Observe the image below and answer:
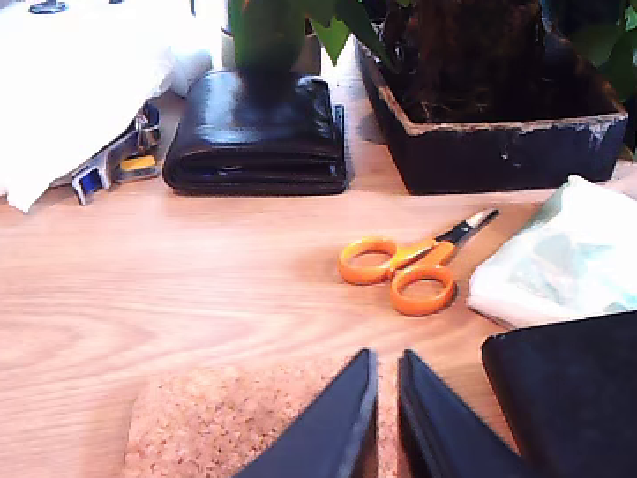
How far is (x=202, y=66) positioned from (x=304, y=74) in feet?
0.216

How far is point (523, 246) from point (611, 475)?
118mm

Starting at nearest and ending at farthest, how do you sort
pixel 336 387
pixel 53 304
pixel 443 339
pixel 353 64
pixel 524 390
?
pixel 336 387
pixel 524 390
pixel 443 339
pixel 53 304
pixel 353 64

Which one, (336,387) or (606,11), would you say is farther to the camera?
(606,11)

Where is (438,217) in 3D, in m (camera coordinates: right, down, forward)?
(0.061, -0.011, 0.405)

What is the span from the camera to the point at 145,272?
0.368 m

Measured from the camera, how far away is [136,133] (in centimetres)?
44.1

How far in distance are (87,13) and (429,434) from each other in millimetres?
409

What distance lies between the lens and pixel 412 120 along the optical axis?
438 millimetres

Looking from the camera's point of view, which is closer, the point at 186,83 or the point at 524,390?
the point at 524,390

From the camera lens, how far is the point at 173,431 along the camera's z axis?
0.937 ft

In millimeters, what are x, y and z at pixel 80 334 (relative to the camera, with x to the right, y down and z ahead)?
(-96, 38, 335)

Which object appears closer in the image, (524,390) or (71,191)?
(524,390)

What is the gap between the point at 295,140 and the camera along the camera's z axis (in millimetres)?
425

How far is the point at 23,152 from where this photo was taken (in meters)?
0.422

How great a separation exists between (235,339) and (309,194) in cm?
11.6

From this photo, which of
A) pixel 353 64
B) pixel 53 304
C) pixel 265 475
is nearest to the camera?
pixel 265 475

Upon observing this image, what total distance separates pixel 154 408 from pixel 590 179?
263 mm

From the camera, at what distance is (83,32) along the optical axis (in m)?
0.435

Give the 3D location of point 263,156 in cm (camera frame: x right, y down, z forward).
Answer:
(-2.8, -4.3, 41.8)

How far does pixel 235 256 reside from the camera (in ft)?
1.241

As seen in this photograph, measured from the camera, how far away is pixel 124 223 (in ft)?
1.321

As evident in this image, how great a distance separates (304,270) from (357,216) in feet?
0.175
